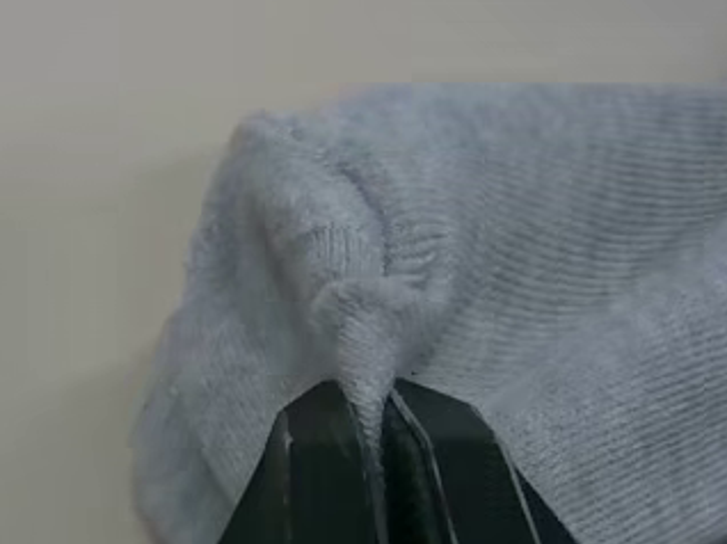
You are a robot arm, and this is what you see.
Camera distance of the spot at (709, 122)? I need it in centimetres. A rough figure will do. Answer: 14 cm.
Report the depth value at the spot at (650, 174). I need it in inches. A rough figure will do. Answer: 5 in.
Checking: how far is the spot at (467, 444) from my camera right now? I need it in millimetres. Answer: 76 mm.
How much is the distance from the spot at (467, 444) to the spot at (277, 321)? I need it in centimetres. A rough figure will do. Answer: 4 cm.
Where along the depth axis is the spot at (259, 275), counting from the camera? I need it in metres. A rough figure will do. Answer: 0.11 m.
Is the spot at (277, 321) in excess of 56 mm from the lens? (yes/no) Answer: Yes.
